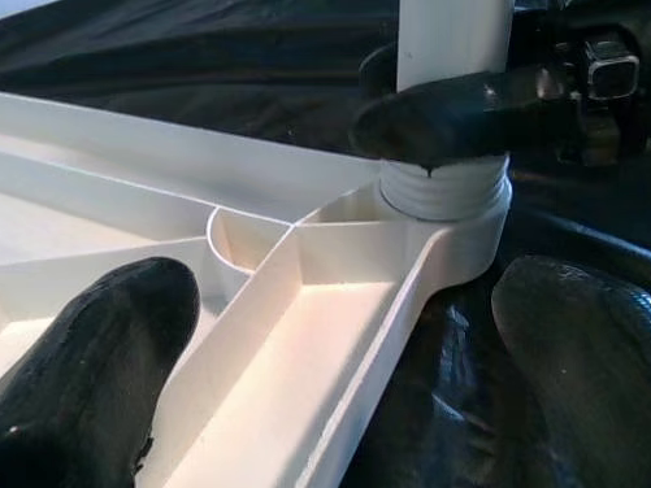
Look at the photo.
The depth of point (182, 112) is 0.35 meters.
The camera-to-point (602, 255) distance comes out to 0.22 meters.
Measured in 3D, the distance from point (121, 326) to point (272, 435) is 0.10 meters.
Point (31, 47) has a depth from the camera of 0.48 meters.
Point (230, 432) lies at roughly 0.16 meters from the camera.
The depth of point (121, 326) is 0.07 meters.
